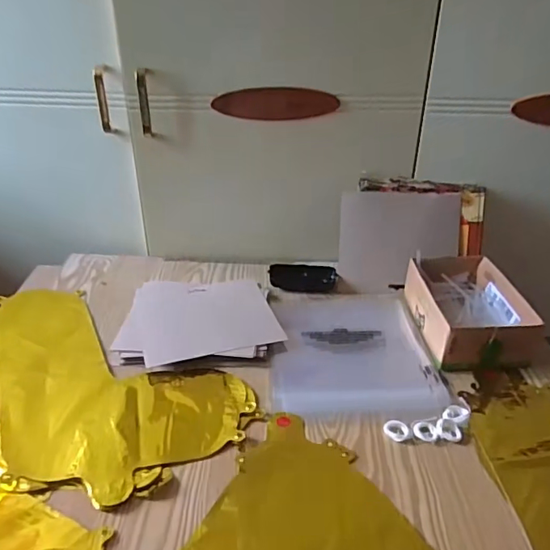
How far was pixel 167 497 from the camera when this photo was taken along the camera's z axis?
489 mm

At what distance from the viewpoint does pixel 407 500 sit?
49.0 cm

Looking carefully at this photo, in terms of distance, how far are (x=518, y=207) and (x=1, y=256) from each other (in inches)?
45.67

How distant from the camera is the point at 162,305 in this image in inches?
29.67

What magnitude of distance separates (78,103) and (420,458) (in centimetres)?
106.2

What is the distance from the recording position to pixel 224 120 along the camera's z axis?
0.82m

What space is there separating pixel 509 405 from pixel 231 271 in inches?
18.83

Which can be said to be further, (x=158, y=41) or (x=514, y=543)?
(x=158, y=41)

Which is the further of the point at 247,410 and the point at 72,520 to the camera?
the point at 247,410

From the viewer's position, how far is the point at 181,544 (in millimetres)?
447

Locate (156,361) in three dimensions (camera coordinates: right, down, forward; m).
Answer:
(-0.159, 0.115, 0.661)

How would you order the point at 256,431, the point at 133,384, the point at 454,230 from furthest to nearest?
the point at 454,230
the point at 133,384
the point at 256,431

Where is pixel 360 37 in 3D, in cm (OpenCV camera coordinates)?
(13.5, -37.5, 77.9)

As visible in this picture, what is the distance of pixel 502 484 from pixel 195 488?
0.31m

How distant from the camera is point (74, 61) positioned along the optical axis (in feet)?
3.75

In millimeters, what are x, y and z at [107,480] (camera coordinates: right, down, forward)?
(-167, 205, 493)

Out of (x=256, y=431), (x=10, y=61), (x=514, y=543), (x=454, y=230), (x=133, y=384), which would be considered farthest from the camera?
(x=10, y=61)

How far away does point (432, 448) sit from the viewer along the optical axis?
54.1 cm

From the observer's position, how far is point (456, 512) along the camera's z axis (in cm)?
47.9

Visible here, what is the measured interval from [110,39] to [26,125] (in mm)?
454

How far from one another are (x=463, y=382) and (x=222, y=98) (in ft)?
1.79

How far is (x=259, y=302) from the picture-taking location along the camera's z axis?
0.77 meters

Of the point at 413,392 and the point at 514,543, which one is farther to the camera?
the point at 413,392
